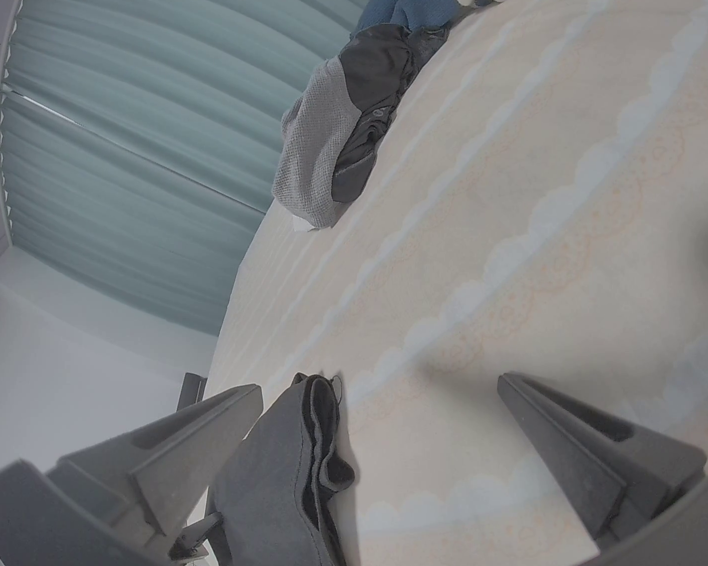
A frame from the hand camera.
Query: Point (517, 297) and point (427, 49): which is further from the camera? Tell me briefly.
Result: Point (427, 49) is farther.
Query: what is distance of point (367, 88) to the camera
Tell me briefly.
Result: About 255 millimetres from the camera.
Query: So which is further, point (392, 332) or point (473, 467)? Tell me briefly.
Result: It's point (392, 332).
Query: depth check: point (532, 95) beyond point (544, 367)? Return a boolean.
Result: True
Query: How far is point (473, 467) away from point (392, 332)? Tell me briefly.
Result: It's about 83 millimetres.
